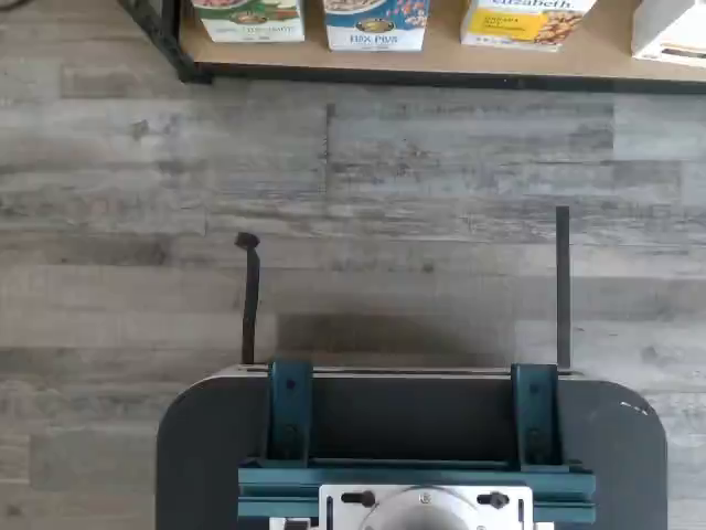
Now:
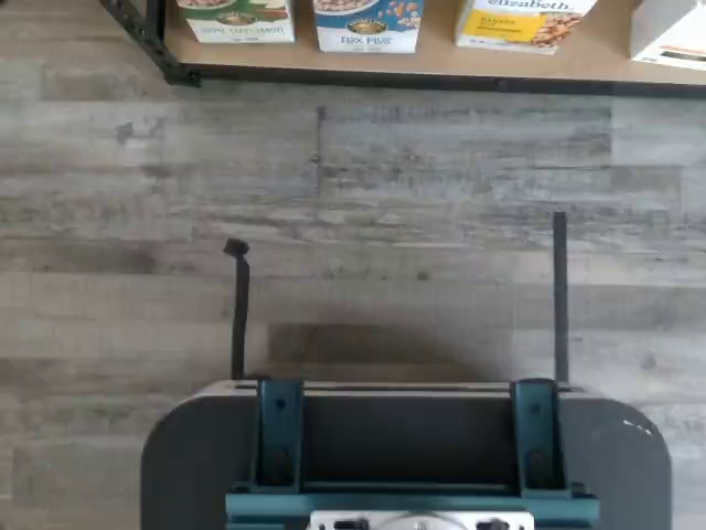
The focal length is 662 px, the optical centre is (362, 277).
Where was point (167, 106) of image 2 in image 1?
[180, 104]
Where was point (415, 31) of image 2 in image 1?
[421, 30]
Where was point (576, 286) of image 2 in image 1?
[578, 277]
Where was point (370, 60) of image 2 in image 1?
[378, 58]
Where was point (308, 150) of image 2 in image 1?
[317, 147]
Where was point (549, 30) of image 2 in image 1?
[552, 28]
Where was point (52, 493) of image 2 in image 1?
[68, 478]
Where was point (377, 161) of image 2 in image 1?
[385, 157]
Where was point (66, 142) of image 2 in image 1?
[84, 139]
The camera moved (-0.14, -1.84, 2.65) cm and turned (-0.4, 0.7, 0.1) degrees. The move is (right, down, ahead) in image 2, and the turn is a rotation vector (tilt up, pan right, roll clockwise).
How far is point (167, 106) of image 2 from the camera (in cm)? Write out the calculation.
Same point in image 1: (180, 104)
Lens distortion: small
Corrected for the turn = (180, 104) rotated by (0.4, -0.7, -0.1) degrees = (171, 99)
Disparity in y = 99 - 106 = -7 px, too small to triangulate
Estimated depth ~ 96.8 cm
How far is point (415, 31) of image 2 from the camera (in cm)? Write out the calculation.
Same point in image 1: (421, 30)
Lens distortion: small
Corrected for the turn = (421, 30) rotated by (0.4, -0.7, -0.1) degrees = (413, 25)
Disparity in y = 25 - 31 = -6 px, too small to triangulate
Estimated depth ~ 81.2 cm
